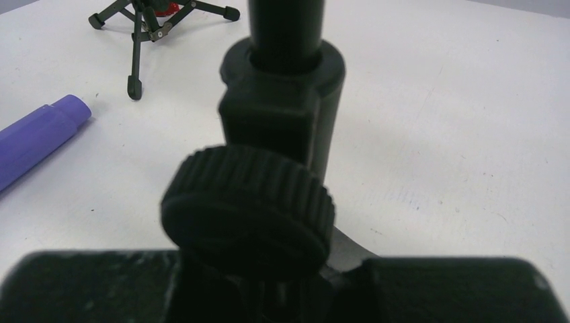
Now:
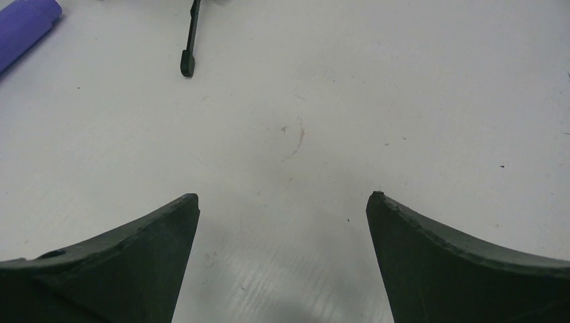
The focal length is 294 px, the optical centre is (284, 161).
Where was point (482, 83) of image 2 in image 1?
out of view
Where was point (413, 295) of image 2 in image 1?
on the gripper
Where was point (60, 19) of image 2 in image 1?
[88, 122]
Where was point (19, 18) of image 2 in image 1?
[40, 126]
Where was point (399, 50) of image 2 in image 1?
[490, 165]
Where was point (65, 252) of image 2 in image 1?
on the gripper
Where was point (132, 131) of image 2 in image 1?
hidden
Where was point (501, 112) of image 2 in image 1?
out of view
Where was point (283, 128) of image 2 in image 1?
hidden
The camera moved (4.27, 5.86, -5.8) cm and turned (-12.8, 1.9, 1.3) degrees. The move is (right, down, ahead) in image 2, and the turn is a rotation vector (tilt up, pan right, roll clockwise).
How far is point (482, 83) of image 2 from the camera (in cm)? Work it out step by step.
In image 1: out of view, so can't triangulate
Depth ~ 27.5 cm
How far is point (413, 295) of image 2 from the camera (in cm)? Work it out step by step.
In image 1: it moves with the camera, so can't triangulate
Depth ~ 9.9 cm
